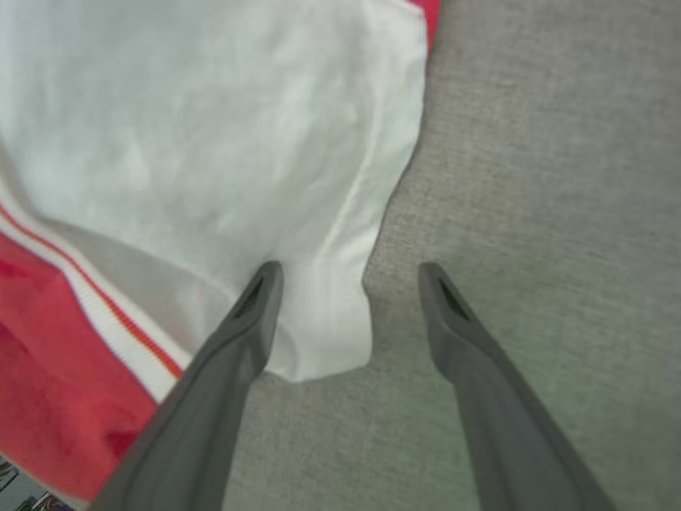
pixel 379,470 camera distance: 11 cm.
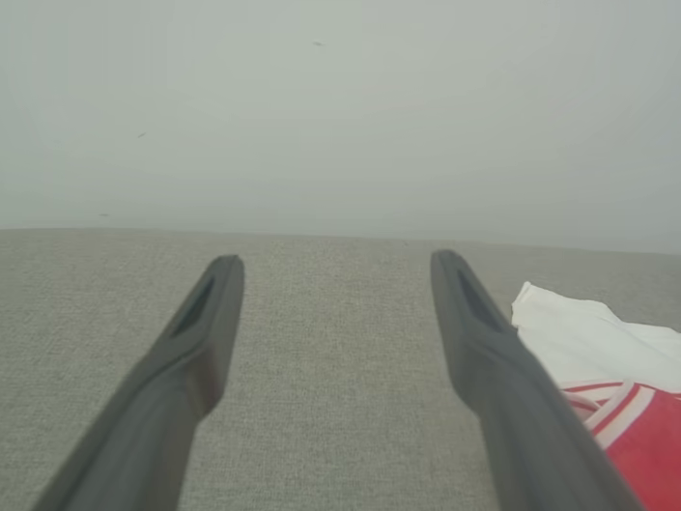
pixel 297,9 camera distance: 50 cm.
